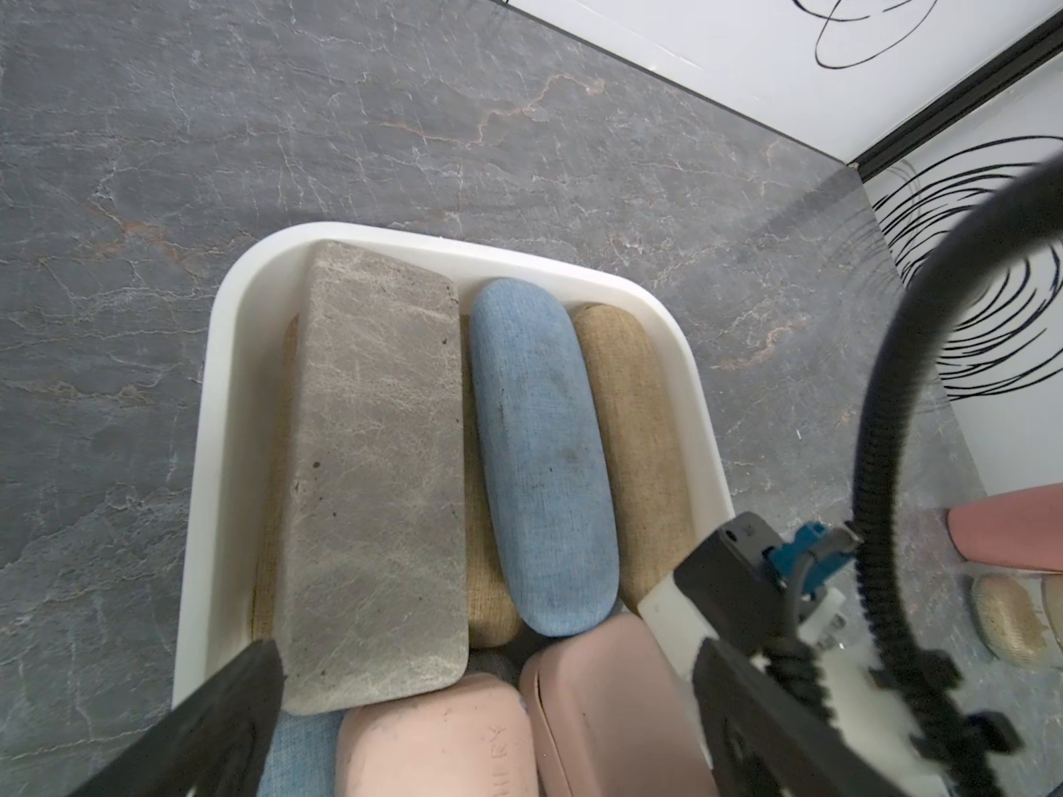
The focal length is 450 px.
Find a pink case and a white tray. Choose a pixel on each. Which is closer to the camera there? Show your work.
Pink case: pixel (444, 742), depth: about 14.9 cm
White tray: pixel (258, 297), depth: about 18.1 cm
Depths: 14.9 < 18.1
Closer to the camera: pink case
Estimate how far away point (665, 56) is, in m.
0.524
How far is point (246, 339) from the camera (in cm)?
17.6
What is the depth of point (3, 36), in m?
0.230
